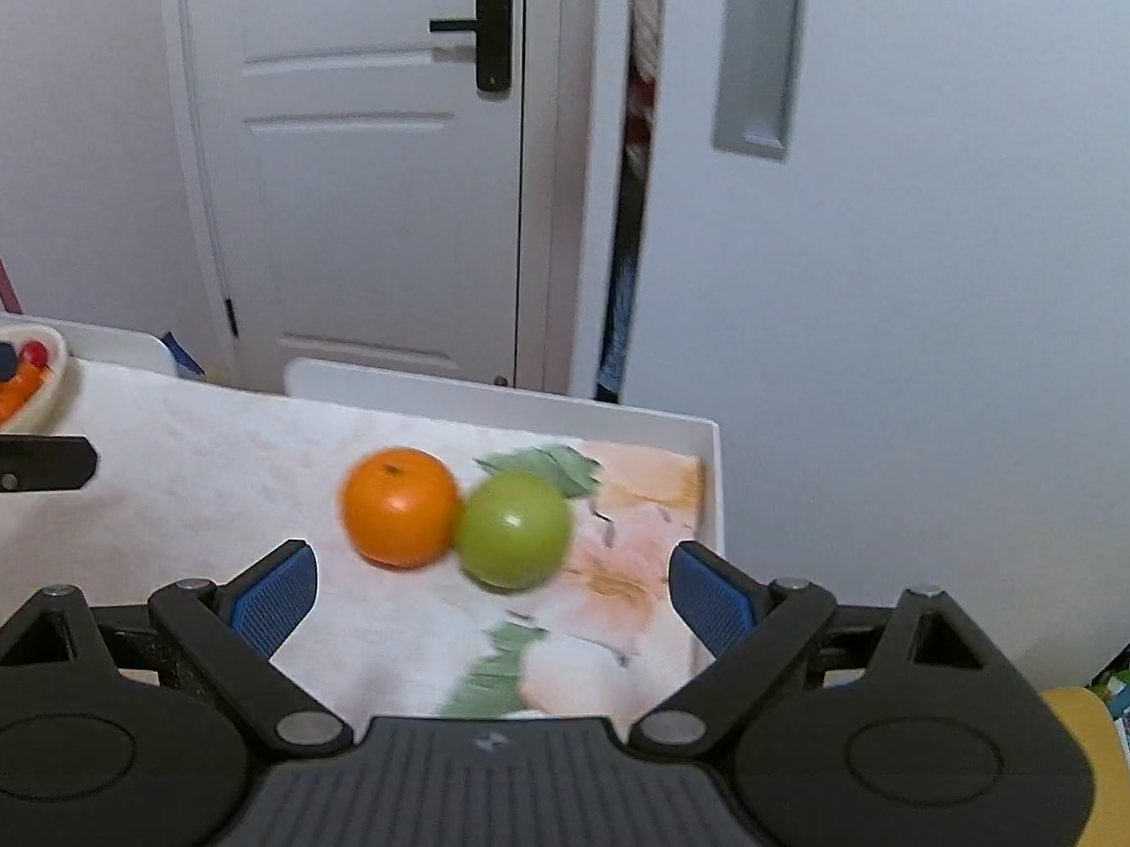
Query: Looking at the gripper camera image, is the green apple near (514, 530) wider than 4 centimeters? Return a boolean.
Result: True
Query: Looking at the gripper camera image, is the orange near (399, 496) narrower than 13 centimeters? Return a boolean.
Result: True
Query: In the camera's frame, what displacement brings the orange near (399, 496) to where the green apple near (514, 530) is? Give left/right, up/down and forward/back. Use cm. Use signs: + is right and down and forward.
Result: (+5.3, +1.3, -1.3)
